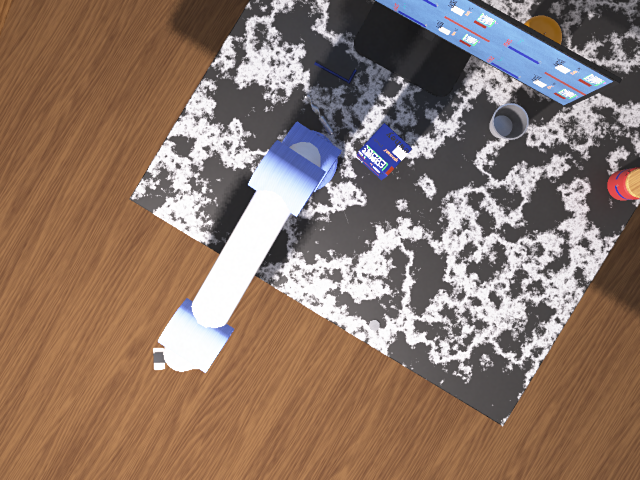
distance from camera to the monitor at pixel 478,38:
6.6 ft
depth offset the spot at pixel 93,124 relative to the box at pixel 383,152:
3.1 ft
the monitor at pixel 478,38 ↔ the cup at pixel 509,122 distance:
1.1 ft
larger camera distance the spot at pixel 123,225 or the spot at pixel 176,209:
the spot at pixel 123,225
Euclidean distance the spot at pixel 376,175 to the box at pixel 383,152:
0.7 ft
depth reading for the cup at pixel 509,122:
7.5 ft
